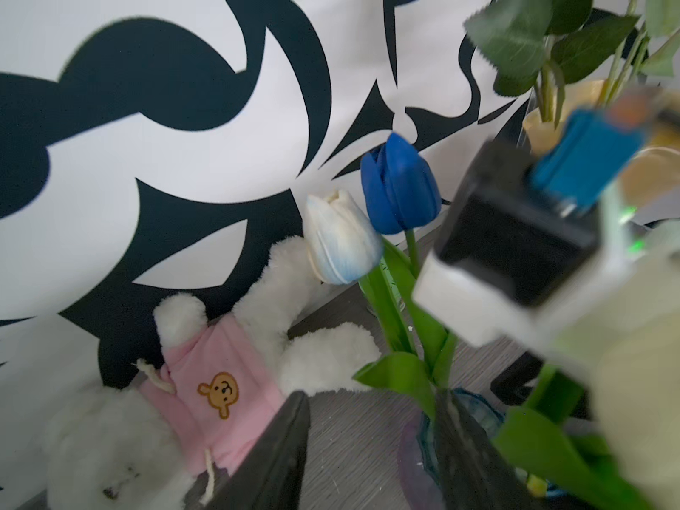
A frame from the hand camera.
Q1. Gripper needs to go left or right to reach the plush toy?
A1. Left.

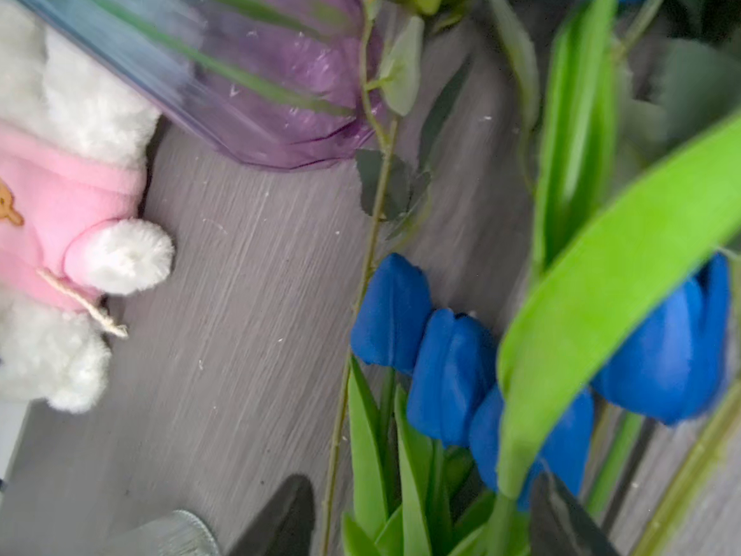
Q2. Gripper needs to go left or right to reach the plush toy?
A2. Left.

